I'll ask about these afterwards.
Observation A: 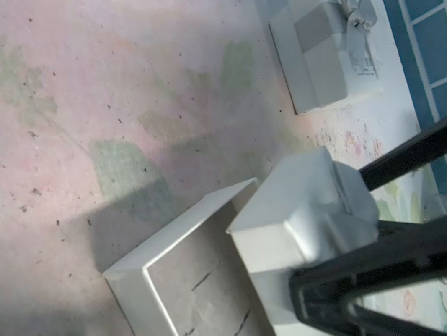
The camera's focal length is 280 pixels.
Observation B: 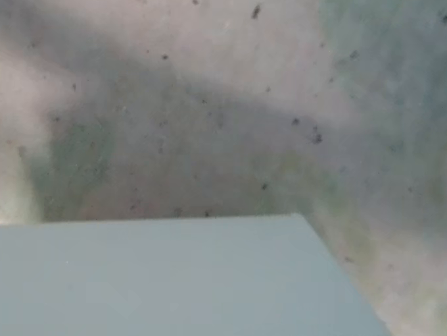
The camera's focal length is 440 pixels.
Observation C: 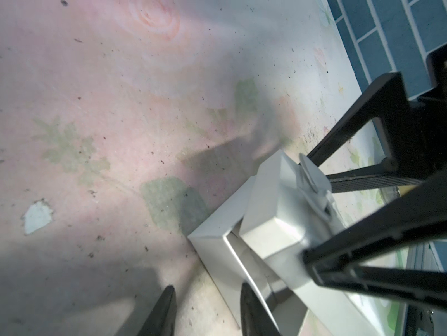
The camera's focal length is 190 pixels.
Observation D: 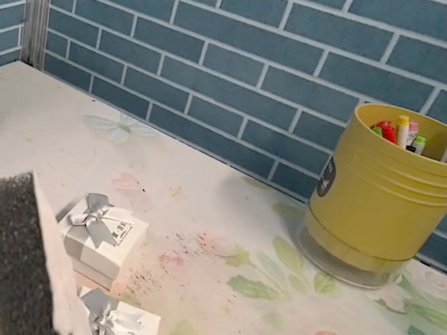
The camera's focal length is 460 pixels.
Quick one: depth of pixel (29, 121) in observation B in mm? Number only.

99

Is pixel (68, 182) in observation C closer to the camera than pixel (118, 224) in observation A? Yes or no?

yes

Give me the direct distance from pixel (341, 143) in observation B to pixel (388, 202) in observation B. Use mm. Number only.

18

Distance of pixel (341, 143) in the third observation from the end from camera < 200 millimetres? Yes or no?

yes

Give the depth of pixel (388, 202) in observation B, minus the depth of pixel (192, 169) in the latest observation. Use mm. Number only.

-539

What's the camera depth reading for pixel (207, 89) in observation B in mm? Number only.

100

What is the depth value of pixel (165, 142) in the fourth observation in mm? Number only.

688

